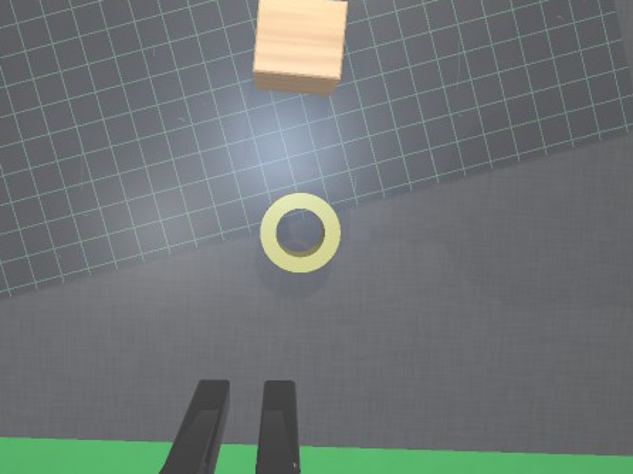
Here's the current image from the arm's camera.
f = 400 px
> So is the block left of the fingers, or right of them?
Right
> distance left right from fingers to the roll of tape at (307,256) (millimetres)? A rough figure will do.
25mm right
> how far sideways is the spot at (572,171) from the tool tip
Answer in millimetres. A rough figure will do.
212mm right
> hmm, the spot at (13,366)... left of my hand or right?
Left
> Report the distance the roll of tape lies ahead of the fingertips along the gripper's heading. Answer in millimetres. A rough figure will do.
Around 151mm
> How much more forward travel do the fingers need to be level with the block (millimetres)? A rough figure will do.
Around 122mm
